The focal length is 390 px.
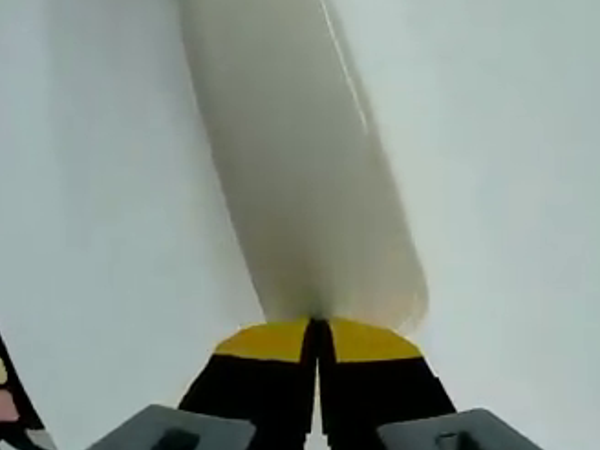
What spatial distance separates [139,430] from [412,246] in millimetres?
118

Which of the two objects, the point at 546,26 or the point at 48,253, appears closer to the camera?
the point at 546,26

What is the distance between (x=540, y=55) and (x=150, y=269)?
19.6 cm

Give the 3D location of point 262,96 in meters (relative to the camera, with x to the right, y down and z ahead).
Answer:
(-0.015, -0.048, 0.139)

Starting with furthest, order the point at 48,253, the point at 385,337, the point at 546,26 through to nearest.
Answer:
the point at 48,253
the point at 546,26
the point at 385,337

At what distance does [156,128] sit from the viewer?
153 millimetres

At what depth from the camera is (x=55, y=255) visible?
0.17 m

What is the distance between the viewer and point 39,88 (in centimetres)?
15.8

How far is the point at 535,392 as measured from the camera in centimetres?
15.2

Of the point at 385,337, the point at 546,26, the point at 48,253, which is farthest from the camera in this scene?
the point at 48,253

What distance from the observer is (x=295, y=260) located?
143 millimetres

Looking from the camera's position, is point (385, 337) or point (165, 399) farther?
point (165, 399)

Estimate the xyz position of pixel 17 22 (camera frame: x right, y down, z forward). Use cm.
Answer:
(-16.8, -10.4, 15.5)

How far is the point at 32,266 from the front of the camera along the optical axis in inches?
6.67

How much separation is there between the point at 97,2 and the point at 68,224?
11.0cm

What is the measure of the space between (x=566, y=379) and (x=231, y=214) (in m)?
0.18

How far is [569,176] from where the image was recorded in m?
0.14

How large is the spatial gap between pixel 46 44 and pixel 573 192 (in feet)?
0.88

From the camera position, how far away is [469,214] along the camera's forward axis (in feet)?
0.48

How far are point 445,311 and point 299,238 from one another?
0.226 feet

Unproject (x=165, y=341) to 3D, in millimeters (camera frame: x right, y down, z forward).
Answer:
(-61, 55, 164)

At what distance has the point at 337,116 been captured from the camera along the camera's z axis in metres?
0.14

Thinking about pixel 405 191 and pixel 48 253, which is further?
pixel 48 253
